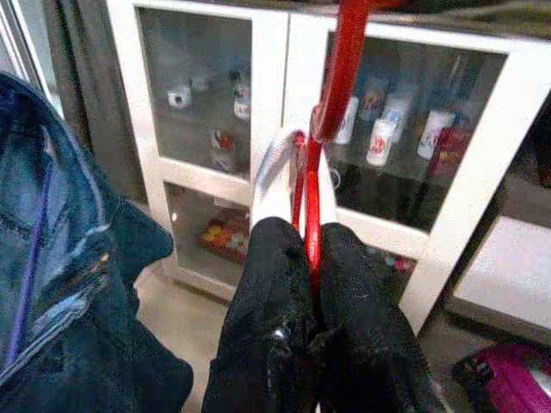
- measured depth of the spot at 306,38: 542 mm.
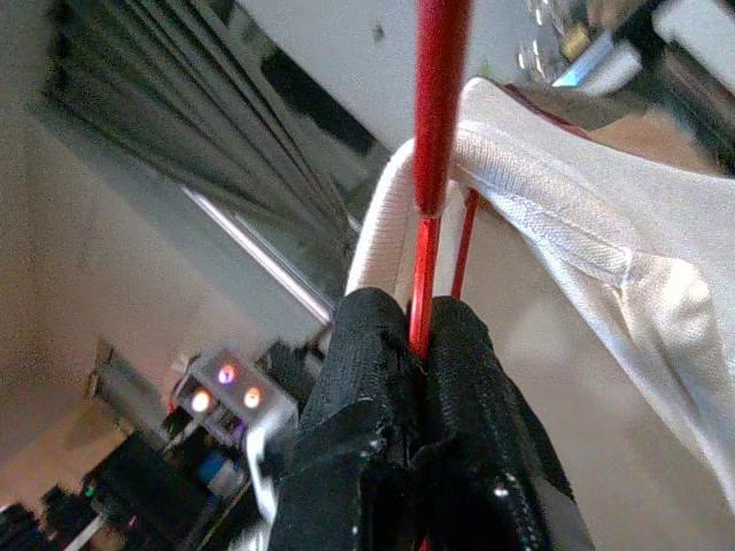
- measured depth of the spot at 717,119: 893 mm.
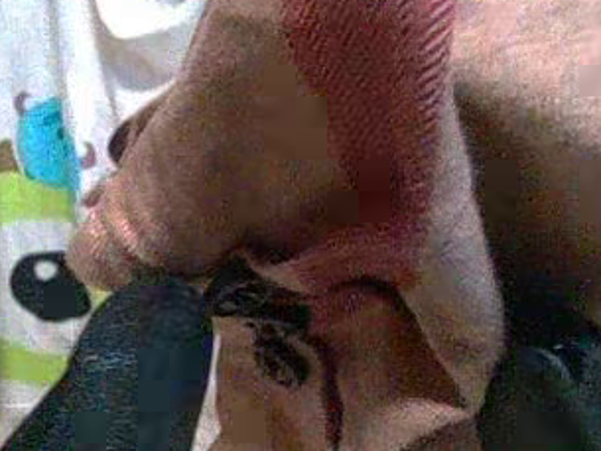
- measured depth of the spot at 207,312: 91 mm.
